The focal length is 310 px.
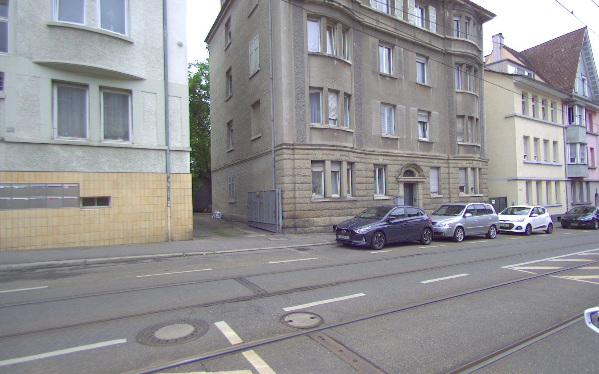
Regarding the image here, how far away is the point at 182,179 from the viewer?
10.8m

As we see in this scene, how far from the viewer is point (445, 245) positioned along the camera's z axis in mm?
10732

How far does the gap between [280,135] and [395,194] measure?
19.1ft

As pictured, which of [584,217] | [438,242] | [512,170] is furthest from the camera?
[512,170]

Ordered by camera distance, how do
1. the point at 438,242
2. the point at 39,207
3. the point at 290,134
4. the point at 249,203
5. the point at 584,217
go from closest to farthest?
the point at 39,207, the point at 438,242, the point at 290,134, the point at 249,203, the point at 584,217

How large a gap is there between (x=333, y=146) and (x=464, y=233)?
24.7 feet

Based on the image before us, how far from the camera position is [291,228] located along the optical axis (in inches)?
529

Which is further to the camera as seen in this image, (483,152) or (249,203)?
(483,152)

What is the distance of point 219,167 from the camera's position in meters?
21.5

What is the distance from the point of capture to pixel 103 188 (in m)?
9.51

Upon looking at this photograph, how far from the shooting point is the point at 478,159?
20.6 meters

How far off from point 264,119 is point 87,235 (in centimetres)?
858

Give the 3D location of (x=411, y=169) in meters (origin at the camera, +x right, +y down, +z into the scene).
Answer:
(6.32, -1.13, 17.78)

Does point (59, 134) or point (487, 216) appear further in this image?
point (487, 216)

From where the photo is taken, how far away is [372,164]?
16.4 metres

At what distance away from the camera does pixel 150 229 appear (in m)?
10.1

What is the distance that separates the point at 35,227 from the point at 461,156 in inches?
825

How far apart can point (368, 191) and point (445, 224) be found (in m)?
4.39

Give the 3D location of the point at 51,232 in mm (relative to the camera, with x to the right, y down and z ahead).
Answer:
(-7174, 1185, 8812)

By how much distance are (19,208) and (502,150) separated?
1091 inches

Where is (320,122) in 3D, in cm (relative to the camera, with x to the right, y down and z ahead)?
(85, -295, 1421)

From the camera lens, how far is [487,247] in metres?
10.3

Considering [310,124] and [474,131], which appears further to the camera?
[474,131]
